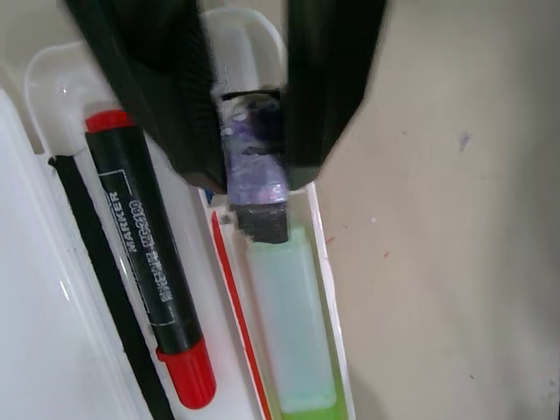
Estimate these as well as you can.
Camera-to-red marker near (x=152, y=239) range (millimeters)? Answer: 125
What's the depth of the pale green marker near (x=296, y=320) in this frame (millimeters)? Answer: 139
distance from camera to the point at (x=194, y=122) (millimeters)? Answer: 70
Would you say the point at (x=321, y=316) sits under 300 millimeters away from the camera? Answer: Yep.
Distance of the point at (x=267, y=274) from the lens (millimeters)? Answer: 134
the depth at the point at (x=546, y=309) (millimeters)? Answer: 149
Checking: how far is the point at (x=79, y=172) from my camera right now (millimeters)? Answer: 127
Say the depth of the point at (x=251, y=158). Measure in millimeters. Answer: 87
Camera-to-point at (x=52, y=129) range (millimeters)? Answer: 128
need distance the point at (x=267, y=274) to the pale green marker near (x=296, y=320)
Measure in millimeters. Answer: 23
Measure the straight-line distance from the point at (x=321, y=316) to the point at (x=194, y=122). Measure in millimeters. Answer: 101
